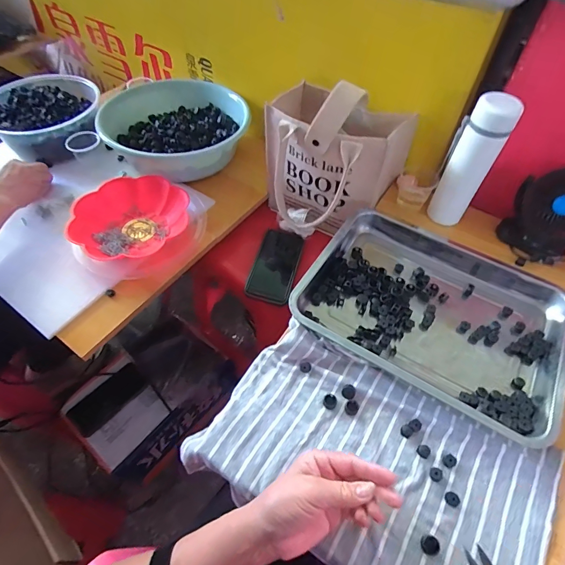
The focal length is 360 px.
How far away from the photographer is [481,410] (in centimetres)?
43.9

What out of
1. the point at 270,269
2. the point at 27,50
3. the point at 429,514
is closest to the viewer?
the point at 429,514

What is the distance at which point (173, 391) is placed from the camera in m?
0.78

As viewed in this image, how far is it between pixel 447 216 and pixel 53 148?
0.76 m

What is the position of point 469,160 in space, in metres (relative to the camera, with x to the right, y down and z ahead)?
(0.281, -0.183, 0.543)

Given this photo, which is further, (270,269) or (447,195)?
(270,269)

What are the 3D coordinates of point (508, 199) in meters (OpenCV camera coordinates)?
(0.385, -0.141, 0.614)

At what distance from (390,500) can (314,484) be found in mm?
76

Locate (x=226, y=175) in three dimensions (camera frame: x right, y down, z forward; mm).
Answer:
(-122, -231, 782)

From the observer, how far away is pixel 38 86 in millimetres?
794

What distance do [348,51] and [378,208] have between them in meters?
0.32

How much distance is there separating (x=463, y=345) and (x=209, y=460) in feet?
1.20

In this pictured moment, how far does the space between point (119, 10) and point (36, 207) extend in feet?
1.95

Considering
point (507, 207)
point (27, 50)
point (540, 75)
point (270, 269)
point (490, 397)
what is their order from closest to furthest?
point (490, 397) < point (540, 75) < point (507, 207) < point (270, 269) < point (27, 50)

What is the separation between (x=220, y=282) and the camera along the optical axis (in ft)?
3.28

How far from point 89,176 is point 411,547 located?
2.701ft

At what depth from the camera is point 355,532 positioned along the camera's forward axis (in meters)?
0.37

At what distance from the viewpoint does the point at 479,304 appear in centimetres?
55.4

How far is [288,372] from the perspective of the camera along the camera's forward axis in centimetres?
47.4

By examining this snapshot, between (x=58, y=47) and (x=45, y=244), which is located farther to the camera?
(x=58, y=47)

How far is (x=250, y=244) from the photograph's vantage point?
75.8 centimetres

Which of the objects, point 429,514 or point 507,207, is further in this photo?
point 507,207

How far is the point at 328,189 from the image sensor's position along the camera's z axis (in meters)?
0.64
